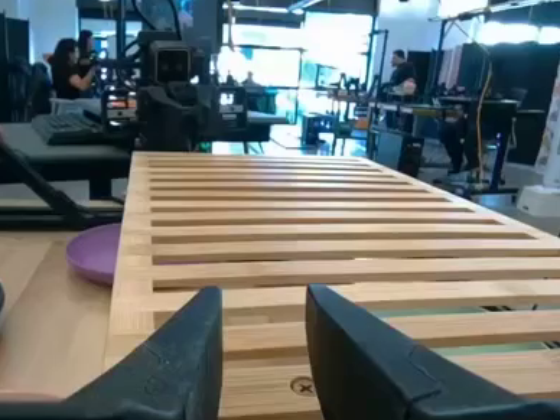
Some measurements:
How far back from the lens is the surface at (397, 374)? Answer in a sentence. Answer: The depth is 6.7 cm.
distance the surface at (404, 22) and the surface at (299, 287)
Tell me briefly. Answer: Around 603.9 cm.
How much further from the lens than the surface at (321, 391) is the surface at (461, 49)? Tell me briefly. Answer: By about 504.0 cm.
